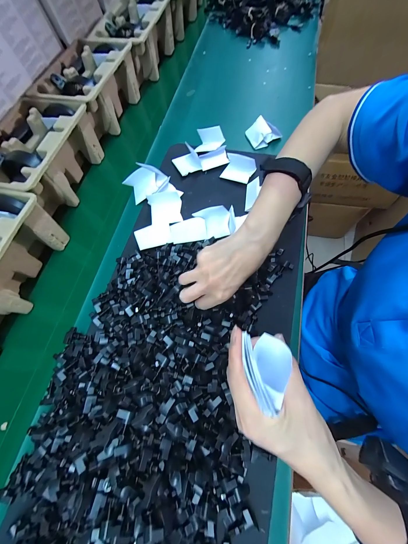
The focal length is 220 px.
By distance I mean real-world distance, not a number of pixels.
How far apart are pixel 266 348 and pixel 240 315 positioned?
0.147 meters

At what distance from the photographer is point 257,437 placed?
0.584 ft

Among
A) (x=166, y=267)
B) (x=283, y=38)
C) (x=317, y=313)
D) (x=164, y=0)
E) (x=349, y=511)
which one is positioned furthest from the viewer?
(x=283, y=38)

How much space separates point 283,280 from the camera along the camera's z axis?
0.348 metres

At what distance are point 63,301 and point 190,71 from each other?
2.197 ft

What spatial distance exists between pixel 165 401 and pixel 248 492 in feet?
0.487

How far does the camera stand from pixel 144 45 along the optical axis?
0.503 meters

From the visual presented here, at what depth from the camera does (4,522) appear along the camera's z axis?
257mm

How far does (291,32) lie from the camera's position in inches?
25.17

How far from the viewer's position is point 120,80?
50.9 cm

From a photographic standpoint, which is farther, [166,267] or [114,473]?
[166,267]

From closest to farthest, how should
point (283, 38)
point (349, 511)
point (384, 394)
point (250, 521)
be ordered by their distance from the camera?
point (349, 511), point (384, 394), point (250, 521), point (283, 38)

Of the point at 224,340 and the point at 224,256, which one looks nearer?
the point at 224,256

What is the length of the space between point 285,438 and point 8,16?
0.774 m

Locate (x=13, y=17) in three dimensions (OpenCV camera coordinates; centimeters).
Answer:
(-35.9, -47.9, 40.8)

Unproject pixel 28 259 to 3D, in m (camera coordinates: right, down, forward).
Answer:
(-0.305, -0.023, 0.377)

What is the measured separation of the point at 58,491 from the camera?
225mm

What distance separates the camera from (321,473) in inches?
6.94

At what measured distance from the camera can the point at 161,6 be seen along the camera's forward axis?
0.545 meters

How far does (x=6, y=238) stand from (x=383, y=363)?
1.599 feet

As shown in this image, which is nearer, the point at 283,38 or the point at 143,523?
the point at 143,523

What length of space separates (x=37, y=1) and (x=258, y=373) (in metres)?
0.781

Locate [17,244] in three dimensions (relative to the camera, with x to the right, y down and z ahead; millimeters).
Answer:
(-303, -45, 353)
